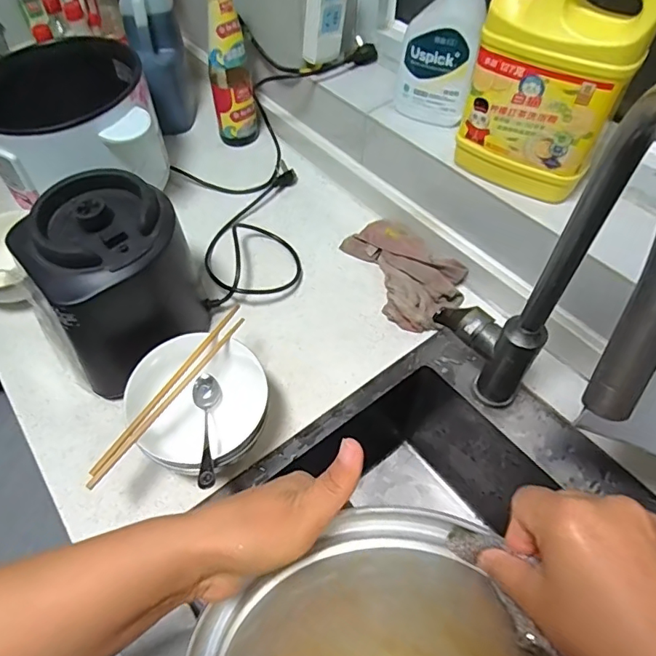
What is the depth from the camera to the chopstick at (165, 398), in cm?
52.6
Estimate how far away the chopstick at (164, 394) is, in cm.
51.6
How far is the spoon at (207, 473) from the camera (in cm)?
51.2
